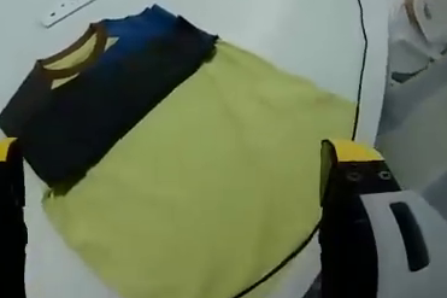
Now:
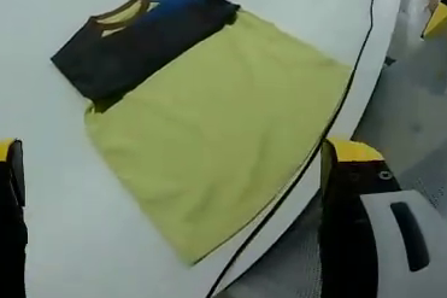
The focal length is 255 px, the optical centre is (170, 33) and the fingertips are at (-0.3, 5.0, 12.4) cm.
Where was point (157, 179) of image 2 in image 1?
[143, 277]
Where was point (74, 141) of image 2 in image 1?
[37, 232]
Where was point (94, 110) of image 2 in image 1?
[53, 194]
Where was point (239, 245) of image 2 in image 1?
out of view
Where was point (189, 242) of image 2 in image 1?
out of view
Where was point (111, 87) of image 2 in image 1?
[69, 161]
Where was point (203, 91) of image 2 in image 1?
[184, 158]
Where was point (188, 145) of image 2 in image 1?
[175, 232]
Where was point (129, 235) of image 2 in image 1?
out of view
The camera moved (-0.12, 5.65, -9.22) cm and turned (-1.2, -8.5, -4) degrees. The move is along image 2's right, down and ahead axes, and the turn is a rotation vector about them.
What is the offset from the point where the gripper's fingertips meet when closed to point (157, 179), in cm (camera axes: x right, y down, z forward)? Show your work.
In image 1: (143, 277)
Lens distortion: too large to triangulate
Depth by eye ≈ 26.2 cm
Right of the camera ≈ -1.5 cm
Down from the camera ≈ 16.9 cm
Offset = (right, down, depth) − fingertips = (-1.5, 16.9, 26.2) − (-0.3, 5.0, 12.4) = (-1.2, 11.9, 13.8) cm
Between the fingers? no
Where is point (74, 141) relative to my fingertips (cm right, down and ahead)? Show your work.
In image 1: (37, 232)
Lens distortion: too large to triangulate
Depth by eye ≈ 30.7 cm
Right of the camera ≈ -13.0 cm
Down from the camera ≈ 14.7 cm
Offset = (right, down, depth) − fingertips = (-13.0, 14.7, 30.7) − (-0.3, 5.0, 12.4) = (-12.7, 9.7, 18.3) cm
Between the fingers? no
